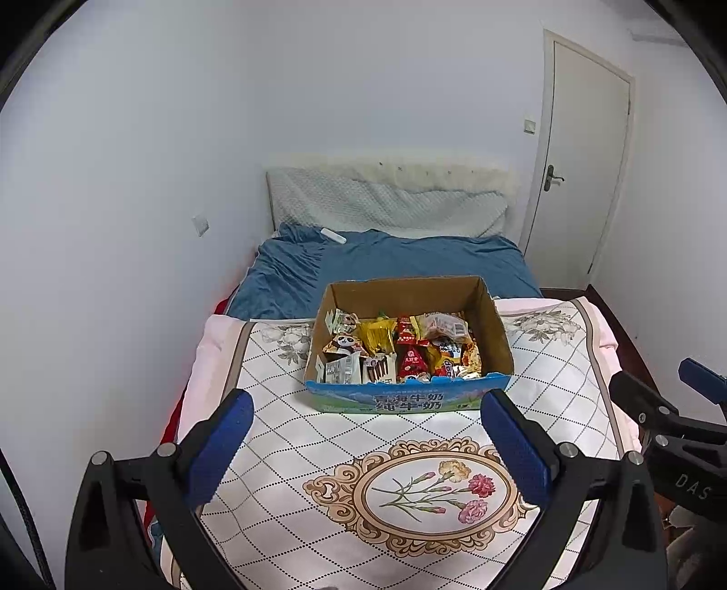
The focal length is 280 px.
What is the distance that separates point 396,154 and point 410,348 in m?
1.35

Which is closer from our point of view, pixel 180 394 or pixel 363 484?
pixel 363 484

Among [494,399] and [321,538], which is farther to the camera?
[321,538]

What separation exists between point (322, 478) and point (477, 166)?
173.0 centimetres

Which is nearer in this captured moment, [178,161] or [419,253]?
[178,161]

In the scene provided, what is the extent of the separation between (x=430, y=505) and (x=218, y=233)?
1.22m

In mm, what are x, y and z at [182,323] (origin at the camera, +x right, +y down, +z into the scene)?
(-661, 52, 862)

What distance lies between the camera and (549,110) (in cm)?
111.8

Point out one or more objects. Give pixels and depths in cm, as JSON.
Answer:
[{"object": "quilt", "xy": [282, 436], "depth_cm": 43.8}, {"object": "open cardboard box", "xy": [498, 334], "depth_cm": 46.1}]

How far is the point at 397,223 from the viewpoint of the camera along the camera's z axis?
162.3 centimetres

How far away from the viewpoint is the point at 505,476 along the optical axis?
0.35 metres

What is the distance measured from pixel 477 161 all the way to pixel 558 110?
72.6 centimetres

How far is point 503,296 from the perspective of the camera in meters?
1.19

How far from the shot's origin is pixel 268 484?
1.179 feet

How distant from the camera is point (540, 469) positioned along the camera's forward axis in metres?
0.06

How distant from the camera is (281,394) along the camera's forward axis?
502 millimetres

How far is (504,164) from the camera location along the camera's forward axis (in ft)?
4.65

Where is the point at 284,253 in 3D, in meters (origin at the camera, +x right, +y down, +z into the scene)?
(-0.427, -0.303, 1.434)
